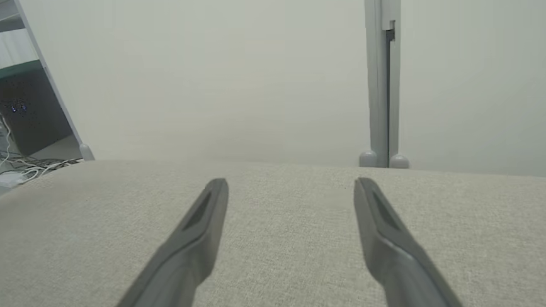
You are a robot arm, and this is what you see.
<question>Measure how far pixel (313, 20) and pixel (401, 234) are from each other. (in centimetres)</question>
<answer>59.5 cm</answer>
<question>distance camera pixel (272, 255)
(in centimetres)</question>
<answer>24.2 cm</answer>
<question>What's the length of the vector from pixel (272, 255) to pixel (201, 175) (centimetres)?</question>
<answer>21.2 cm</answer>
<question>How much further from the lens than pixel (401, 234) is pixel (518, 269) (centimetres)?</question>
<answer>11.5 cm</answer>
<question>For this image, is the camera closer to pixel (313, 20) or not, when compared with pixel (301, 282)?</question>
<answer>No</answer>
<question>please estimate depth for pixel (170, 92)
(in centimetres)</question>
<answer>82.0 cm</answer>
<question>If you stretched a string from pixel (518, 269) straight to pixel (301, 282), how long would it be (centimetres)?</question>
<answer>14.4 cm</answer>
